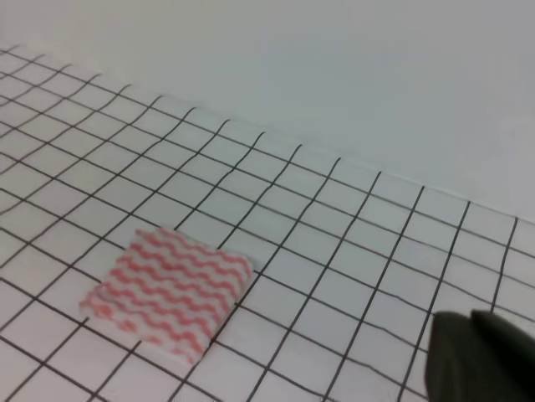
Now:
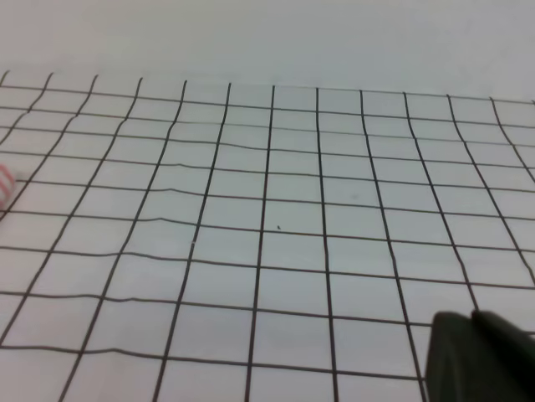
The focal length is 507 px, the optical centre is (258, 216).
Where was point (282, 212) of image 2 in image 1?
hidden
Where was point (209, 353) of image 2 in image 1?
out of view
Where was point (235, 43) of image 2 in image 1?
[487, 167]
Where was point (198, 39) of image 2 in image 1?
[448, 153]
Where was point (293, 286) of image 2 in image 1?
out of view
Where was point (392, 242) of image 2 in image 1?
out of view
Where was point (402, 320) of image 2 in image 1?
out of view
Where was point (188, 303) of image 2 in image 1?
out of view
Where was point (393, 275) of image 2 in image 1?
out of view
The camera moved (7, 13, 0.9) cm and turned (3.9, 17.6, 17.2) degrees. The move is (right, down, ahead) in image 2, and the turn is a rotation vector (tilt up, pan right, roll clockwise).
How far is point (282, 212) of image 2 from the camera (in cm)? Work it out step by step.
Same point in image 1: hidden, so can't triangulate
Estimated depth ≈ 40.7 cm
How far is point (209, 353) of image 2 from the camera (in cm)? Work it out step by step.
Same point in image 1: out of view, so can't triangulate
Estimated depth ≈ 29.6 cm
